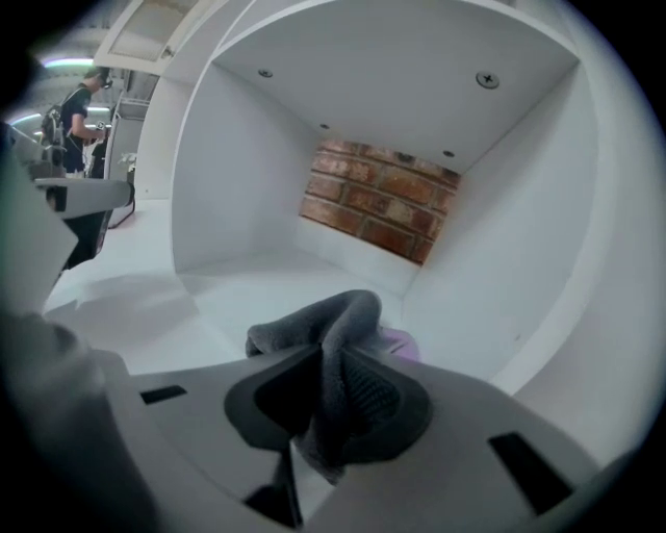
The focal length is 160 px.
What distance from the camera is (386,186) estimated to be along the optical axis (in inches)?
12.16

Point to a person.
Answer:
[78,109]

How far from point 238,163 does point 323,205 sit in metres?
0.241

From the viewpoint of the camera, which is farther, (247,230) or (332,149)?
(332,149)

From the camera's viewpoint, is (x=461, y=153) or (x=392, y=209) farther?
(x=392, y=209)

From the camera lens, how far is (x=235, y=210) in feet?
0.606

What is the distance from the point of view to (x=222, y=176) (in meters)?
0.145

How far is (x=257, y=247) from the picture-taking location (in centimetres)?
25.5

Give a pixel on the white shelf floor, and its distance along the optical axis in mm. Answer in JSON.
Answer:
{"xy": [234, 287], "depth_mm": 176}

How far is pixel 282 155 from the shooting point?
203 mm

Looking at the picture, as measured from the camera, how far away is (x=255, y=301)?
0.560 feet

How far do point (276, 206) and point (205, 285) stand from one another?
16.5 centimetres

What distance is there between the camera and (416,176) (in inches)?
10.96

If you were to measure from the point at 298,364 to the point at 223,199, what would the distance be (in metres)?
0.199

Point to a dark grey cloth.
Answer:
(325, 325)

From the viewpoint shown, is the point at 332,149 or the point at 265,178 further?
the point at 332,149

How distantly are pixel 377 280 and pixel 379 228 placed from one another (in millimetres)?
128

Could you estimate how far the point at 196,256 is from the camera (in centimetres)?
16.1

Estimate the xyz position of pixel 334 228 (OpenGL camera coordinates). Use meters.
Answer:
(0.002, 0.097, -0.381)

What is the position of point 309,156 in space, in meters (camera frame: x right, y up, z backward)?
(-0.045, 0.206, -0.254)
